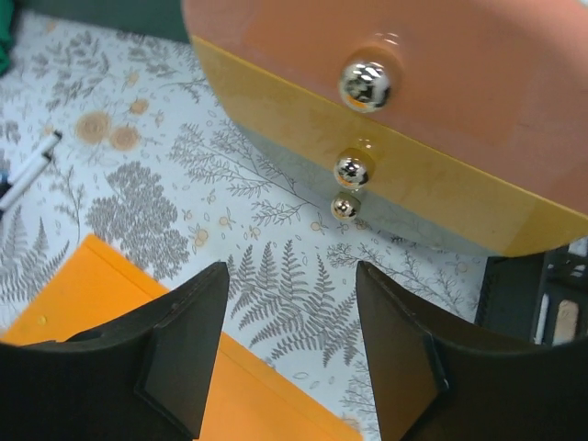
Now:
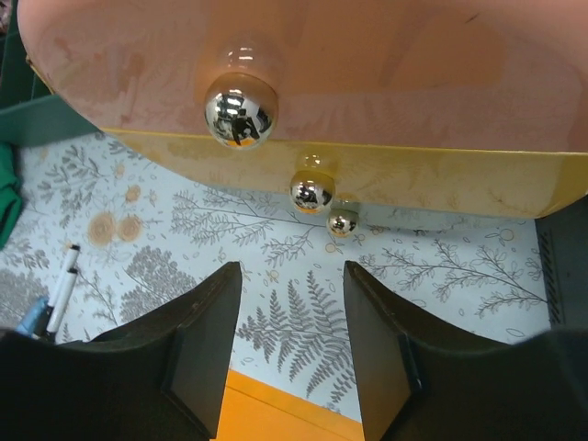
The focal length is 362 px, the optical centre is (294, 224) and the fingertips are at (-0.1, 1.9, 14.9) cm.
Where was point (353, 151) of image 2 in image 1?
[408, 147]
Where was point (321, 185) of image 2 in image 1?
[365, 166]
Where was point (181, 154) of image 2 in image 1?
[241, 90]
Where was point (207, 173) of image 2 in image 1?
[254, 116]
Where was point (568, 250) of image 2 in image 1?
[508, 292]
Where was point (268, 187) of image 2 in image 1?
[305, 152]
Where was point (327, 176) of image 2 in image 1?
[372, 161]
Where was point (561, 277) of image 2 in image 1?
[494, 311]
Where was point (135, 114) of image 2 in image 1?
[249, 42]
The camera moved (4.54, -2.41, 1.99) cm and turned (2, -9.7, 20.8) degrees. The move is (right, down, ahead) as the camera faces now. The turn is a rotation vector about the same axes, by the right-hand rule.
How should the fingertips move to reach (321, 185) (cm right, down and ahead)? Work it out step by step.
Match in image 1: (365, 166)
Lens distortion: small
Corrected for the turn = (365, 166) rotated by (-2, 9.7, -20.8) degrees = (405, 143)
Shift in x = 405 - 321 = 84 px
Pixels from centre = 405 - 294 = 111 px
Depth = (focal length × move right - pixels from centre × move ahead) / shift = (362 × 4.54 - 111 × 1.99) / 84 = (1643.48 - 220.89) / 84 = 1422.59 / 84 = 16.9 cm
Right of the camera = (x - centre x) × depth / focal length = (321 - 294) × 16.9 / 362 = 1.3 cm
Down from the camera = (y - centre y) × depth / focal length = (185 - 224) × 16.9 / 362 = -1.8 cm
Offset = (right, down, depth) - fingertips = (1.3, -1.8, 16.9) - (-0.1, 1.9, 14.9) = (1.4, -3.7, 2.0) cm
If I closed now, would that point be between the fingertips? no
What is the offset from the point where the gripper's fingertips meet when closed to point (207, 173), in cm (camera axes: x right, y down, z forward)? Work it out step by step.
Match in image 1: (254, 116)
Lens distortion: small
Corrected for the turn = (254, 116) rotated by (-2, 9.7, -20.8) degrees = (282, 140)
Shift in x = 282 - 207 = 75 px
Pixels from centre = 282 - 294 = -12 px
Depth = (focal length × move right - pixels from centre × move ahead) / shift = (362 × 4.54 - (-12) × 1.99) / 75 = (1643.48 - (-23.88)) / 75 = 1667.36 / 75 = 22.2 cm
Right of the camera = (x - centre x) × depth / focal length = (207 - 294) × 22.2 / 362 = -5.3 cm
Down from the camera = (y - centre y) × depth / focal length = (173 - 224) × 22.2 / 362 = -3.1 cm
Offset = (right, down, depth) - fingertips = (-5.3, -3.1, 22.2) - (-0.1, 1.9, 14.9) = (-5.2, -5.0, 7.3) cm
If I closed now, would that point be between the fingertips? no
